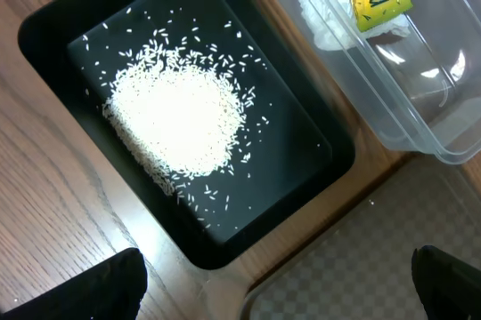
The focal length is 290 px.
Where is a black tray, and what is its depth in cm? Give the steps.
Pixel: (304, 154)
Opposite edges: (107, 158), (269, 28)
Apparent span = √((269 - 107)² + (158 - 28)²) = 208 px
Actual span ≈ 20.4 cm
Depth = focal length × actual span / apparent span = 290 × 20.4 / 208 = 28.4 cm
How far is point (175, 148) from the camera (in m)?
0.29
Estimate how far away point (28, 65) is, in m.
0.27
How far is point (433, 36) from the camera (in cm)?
31.1
